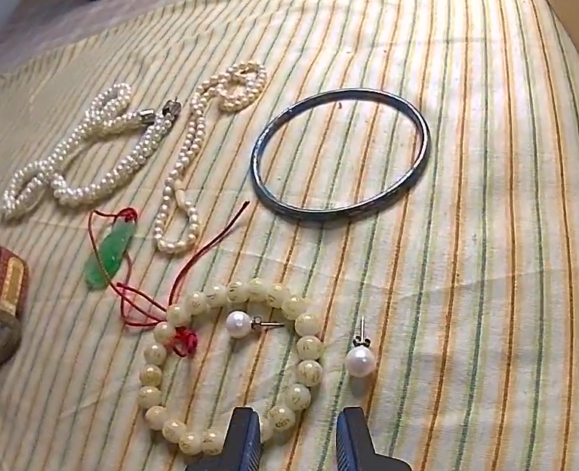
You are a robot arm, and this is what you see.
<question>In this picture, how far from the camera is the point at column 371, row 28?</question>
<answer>226 millimeters</answer>
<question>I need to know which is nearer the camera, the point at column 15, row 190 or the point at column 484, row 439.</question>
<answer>the point at column 484, row 439</answer>
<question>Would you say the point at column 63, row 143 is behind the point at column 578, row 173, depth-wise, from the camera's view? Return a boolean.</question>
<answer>true</answer>
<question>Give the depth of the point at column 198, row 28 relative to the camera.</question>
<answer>285 millimeters</answer>
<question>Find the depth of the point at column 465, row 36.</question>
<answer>200 millimeters</answer>
